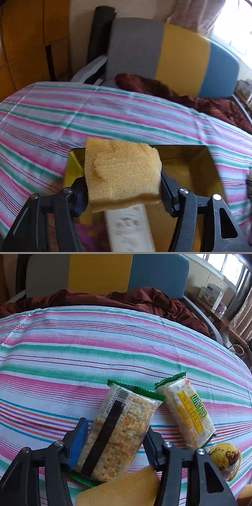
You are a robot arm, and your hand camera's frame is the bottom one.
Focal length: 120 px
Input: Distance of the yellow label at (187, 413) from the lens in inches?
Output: around 5.0 in
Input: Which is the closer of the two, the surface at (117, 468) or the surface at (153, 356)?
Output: the surface at (117, 468)
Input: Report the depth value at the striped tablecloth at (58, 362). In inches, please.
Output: around 5.6 in
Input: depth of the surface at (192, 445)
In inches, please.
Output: around 4.4 in
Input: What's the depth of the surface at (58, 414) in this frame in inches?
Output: around 4.3 in
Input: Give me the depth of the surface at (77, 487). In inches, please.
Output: around 2.9 in
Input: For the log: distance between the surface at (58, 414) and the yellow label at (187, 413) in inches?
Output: around 5.9 in
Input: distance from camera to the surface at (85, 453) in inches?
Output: around 3.3 in
